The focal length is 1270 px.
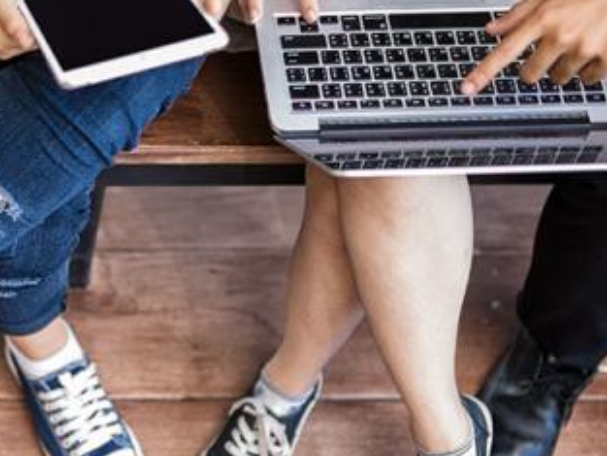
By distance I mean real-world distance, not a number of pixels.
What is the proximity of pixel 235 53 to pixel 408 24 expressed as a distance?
18 centimetres

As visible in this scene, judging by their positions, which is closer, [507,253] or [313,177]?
[313,177]

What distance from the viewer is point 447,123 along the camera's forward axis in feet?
3.98

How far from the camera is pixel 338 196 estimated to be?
1301 millimetres

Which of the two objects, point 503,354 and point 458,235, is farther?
point 503,354

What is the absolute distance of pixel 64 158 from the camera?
1.09 m

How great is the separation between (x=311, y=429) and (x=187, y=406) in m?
0.15

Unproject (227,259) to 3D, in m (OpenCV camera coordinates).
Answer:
(-0.10, 0.04, 1.68)

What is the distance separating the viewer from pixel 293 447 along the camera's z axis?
150 cm

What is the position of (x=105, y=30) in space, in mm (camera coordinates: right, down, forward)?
(-165, -166, 1053)

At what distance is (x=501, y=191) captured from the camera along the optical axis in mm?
1817

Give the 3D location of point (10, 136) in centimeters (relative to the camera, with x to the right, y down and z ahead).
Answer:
(-25, -8, 107)

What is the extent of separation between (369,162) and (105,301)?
587 mm

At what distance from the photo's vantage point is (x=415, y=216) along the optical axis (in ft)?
4.09

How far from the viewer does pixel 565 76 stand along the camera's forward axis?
3.97ft

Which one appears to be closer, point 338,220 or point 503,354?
point 338,220

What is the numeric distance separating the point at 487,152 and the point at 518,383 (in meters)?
0.47

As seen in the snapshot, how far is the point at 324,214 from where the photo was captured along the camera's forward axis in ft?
4.42

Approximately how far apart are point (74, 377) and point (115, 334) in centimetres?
16

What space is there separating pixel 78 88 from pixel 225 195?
0.67 meters

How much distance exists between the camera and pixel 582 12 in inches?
46.8
